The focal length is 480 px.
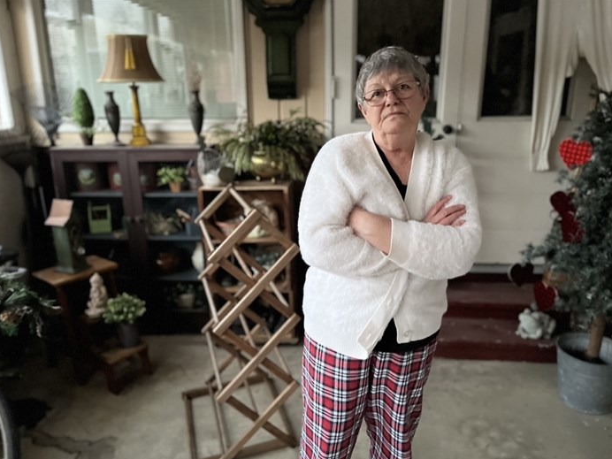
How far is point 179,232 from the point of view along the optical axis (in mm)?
2953

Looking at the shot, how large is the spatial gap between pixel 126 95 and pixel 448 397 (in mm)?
2538

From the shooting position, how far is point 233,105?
9.56 feet

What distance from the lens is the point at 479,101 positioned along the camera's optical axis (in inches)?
110

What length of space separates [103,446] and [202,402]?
47cm

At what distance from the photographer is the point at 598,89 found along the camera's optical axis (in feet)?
7.03

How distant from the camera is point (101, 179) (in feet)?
9.73

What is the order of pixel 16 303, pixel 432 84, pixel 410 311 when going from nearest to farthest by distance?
pixel 410 311 → pixel 16 303 → pixel 432 84

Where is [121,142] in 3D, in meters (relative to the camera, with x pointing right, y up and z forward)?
(-1.11, 0.52, 2.88)

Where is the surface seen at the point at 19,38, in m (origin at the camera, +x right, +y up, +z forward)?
(-1.73, 1.15, 2.88)

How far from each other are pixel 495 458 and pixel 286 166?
5.58 feet

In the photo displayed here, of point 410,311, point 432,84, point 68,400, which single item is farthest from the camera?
point 432,84

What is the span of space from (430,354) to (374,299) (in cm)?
28

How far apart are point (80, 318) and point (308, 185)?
1.83 metres

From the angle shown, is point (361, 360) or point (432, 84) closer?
point (361, 360)

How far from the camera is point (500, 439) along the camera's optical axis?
6.73 ft

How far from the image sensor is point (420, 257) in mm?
1110

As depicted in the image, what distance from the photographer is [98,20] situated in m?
2.84

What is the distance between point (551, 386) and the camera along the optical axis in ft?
7.95

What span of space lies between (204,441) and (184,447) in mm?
88

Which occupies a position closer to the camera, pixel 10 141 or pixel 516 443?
pixel 516 443

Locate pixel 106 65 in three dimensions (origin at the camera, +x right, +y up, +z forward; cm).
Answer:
(-109, 89, 260)

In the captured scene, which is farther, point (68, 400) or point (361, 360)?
point (68, 400)
